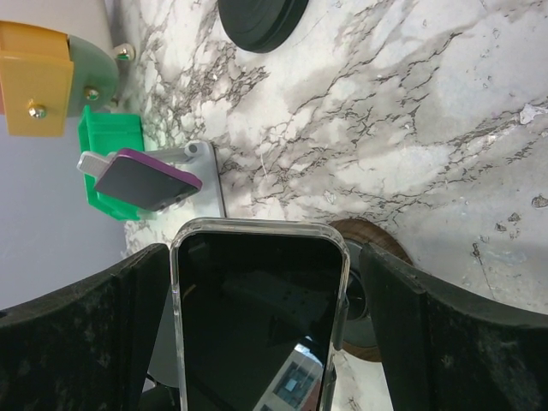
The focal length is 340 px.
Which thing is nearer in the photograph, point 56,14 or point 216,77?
point 216,77

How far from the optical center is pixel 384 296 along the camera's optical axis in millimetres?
118

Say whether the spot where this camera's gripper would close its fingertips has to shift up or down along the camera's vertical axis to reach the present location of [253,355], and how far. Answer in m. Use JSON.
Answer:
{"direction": "down", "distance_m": 0.051}

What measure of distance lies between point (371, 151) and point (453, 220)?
63 millimetres

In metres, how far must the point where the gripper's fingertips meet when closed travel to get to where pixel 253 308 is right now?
0.026

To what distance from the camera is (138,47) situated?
0.519 m

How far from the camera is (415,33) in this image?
174 millimetres

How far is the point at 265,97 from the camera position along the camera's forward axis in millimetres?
280

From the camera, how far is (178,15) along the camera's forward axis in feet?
1.297

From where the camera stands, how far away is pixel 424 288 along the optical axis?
0.295ft

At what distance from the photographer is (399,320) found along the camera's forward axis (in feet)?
0.339

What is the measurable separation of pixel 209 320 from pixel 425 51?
6.74 inches

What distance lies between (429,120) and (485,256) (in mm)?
74

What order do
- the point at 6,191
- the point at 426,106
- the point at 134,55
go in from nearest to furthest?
1. the point at 426,106
2. the point at 134,55
3. the point at 6,191

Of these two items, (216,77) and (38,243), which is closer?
(216,77)

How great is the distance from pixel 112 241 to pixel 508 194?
78.0 centimetres

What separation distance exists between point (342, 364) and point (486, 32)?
0.728 feet

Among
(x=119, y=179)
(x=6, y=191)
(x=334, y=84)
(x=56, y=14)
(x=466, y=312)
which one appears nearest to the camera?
(x=466, y=312)

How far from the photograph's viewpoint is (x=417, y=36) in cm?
17.4

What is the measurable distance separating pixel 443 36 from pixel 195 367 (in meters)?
0.203

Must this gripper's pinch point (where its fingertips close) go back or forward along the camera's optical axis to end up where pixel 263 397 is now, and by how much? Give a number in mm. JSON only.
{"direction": "forward", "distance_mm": 19}

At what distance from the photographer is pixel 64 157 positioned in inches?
27.50

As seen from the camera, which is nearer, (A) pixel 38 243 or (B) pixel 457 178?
(B) pixel 457 178

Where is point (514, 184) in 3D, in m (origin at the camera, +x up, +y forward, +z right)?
(0.010, 0.147, 0.106)

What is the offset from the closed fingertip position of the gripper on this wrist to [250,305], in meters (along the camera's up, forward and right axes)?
(-0.024, 0.001, -0.006)

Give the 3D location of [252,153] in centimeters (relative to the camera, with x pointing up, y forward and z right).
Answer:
(4.9, 30.6, -2.2)

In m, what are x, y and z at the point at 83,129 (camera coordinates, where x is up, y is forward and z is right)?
(0.134, 0.568, -0.330)
